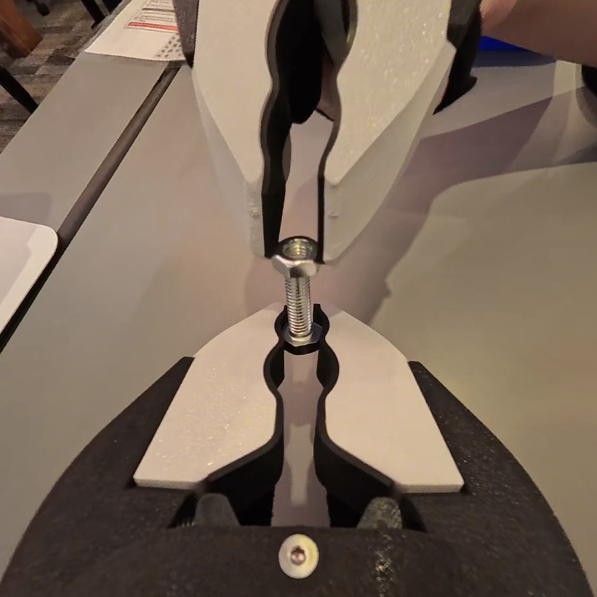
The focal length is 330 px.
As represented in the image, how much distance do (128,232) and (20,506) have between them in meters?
0.216

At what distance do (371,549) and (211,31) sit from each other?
0.410ft

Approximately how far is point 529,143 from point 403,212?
10.8 centimetres

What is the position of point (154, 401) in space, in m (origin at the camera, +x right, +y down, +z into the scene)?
(-0.035, 0.026, 0.078)

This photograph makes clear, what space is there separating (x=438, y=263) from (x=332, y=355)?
0.157 meters

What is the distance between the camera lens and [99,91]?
1.379 ft

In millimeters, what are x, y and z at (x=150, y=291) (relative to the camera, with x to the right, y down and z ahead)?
(-117, -3, 262)

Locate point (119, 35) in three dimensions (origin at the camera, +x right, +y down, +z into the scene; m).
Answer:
(-0.236, -0.343, 0.471)

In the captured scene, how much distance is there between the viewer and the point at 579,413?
6.50 inches

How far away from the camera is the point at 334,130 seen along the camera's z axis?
85 millimetres

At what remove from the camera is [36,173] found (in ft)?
1.211

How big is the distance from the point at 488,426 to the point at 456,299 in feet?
0.255

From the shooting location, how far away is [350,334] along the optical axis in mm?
106

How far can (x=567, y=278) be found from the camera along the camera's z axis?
0.657ft

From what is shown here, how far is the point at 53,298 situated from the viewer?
280 mm

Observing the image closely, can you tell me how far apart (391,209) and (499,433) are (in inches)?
6.51

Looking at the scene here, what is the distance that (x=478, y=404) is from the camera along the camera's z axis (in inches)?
6.97

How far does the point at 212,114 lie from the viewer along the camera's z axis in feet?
0.308
